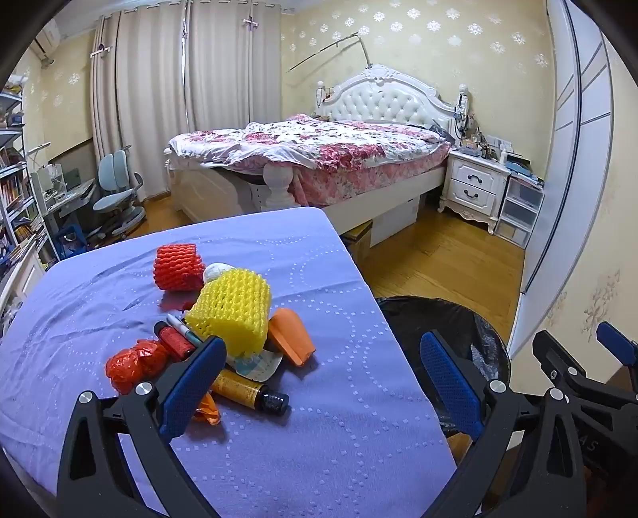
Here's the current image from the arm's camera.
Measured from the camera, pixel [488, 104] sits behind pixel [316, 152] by 25 inches.
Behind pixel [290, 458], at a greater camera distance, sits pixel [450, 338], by 11 inches.
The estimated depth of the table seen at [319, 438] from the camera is 6 inches.
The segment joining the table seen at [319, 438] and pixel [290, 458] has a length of 1 inch.
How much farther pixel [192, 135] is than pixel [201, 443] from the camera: 57 inches.
